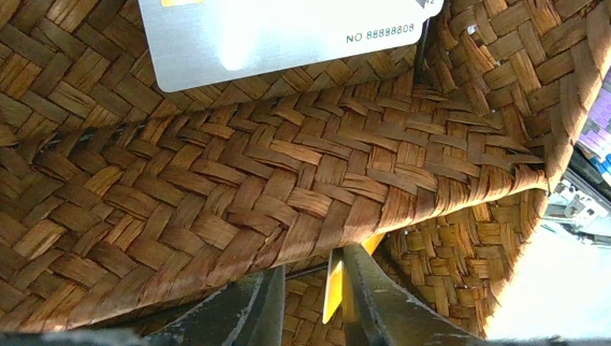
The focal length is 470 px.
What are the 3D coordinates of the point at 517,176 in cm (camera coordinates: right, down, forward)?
(6.2, 0.1, 13.4)

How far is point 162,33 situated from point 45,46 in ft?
0.130

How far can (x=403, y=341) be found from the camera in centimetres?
7.0

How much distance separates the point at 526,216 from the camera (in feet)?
0.495

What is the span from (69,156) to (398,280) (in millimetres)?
151

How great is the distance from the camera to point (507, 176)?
13.5cm

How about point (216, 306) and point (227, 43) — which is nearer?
point (216, 306)

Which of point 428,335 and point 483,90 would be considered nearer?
point 428,335

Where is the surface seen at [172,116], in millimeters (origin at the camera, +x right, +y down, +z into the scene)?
(-44, -19, 157)

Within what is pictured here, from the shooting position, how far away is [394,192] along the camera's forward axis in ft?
0.411

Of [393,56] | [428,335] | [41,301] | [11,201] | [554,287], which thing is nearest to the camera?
[428,335]

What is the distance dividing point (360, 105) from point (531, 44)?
5.9 cm

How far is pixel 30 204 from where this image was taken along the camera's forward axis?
0.118 m

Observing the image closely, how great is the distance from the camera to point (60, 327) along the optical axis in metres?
0.090

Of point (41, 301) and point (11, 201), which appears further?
point (11, 201)

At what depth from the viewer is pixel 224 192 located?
12.4 cm

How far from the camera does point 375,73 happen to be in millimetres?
185

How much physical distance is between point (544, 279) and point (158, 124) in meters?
0.344

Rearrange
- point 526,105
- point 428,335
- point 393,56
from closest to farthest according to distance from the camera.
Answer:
point 428,335
point 526,105
point 393,56

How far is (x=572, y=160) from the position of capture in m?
0.217

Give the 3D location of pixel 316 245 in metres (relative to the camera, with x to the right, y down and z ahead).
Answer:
(0.003, 0.017, 0.110)

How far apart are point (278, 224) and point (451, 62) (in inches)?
3.90

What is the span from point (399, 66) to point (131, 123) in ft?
0.343
